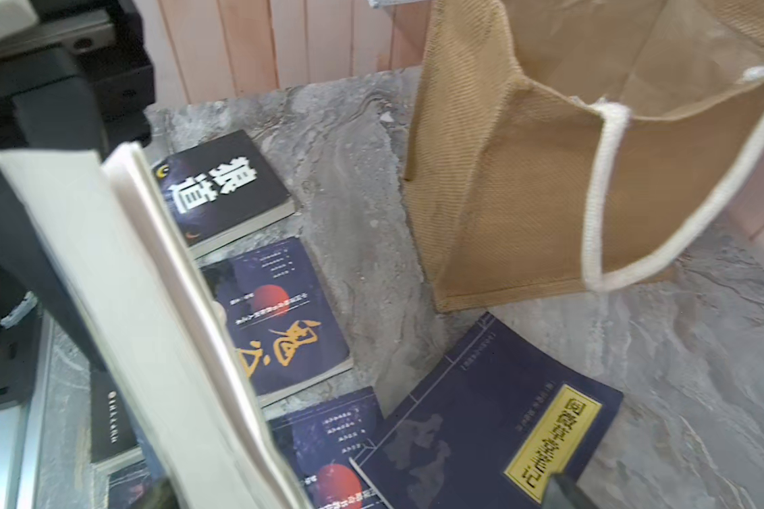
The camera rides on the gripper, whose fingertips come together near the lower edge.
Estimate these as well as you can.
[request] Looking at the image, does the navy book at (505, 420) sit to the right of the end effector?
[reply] Yep.
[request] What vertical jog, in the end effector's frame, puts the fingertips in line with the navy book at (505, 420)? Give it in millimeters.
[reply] Down by 191 millimeters.
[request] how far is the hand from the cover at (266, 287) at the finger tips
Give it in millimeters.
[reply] 357 millimeters.
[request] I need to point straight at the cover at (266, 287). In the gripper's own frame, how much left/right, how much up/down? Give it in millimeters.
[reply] Left by 99 millimeters / down by 143 millimeters.
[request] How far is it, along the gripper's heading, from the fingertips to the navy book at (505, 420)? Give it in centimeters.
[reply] 20.4 centimeters.
